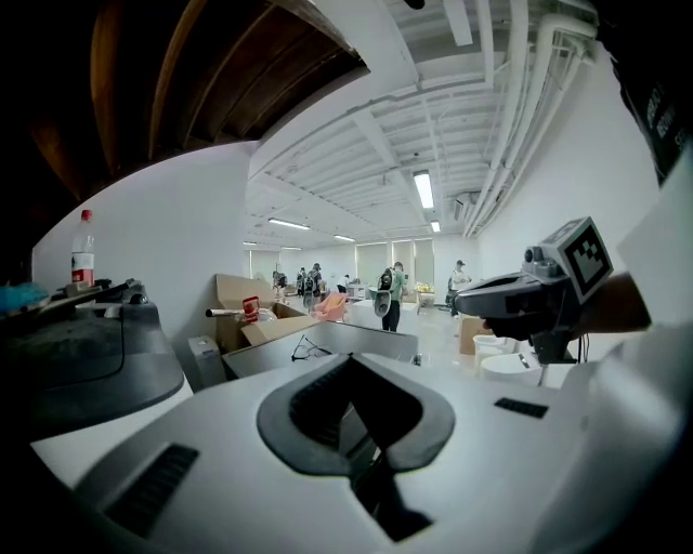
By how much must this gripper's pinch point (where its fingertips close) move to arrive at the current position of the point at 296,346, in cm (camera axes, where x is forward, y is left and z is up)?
(49.0, 20.8, -22.3)

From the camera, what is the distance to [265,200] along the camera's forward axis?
2.836 m

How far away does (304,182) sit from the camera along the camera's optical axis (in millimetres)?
2403

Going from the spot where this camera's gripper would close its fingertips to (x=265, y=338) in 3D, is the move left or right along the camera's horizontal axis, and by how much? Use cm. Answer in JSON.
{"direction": "left", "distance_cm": 40.9}

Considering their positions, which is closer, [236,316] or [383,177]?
[236,316]

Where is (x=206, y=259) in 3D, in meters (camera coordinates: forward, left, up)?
(1.077, 1.137, 0.145)

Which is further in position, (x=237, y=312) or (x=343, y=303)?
(x=343, y=303)

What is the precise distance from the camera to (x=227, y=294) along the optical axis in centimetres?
115.0

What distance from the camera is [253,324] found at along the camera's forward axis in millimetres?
812

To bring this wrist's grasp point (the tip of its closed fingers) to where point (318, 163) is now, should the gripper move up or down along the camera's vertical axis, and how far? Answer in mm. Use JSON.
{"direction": "up", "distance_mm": 1586}

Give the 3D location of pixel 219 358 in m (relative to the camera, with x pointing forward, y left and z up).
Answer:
(0.771, 0.765, -0.492)

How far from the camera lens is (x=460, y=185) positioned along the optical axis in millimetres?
2224

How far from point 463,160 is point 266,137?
7.668 feet

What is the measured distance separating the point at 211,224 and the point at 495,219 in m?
4.575

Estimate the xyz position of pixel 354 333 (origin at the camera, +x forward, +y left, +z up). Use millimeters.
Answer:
(743, -36, -268)

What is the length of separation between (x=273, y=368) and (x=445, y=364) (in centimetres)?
250.8

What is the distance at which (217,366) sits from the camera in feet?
2.472

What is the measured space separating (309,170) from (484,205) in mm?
2973

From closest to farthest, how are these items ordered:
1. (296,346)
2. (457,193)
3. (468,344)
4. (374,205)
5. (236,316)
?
(296,346), (236,316), (468,344), (457,193), (374,205)

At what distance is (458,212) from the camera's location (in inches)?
116.62

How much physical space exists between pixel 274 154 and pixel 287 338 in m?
1.739

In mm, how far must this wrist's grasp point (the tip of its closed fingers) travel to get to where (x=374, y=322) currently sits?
3679

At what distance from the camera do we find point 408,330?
132.35 inches

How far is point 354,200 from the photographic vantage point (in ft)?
10.608

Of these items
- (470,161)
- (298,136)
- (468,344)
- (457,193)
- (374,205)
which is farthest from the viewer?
(374,205)

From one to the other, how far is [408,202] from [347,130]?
2.330 metres

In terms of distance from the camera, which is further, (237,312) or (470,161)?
(470,161)
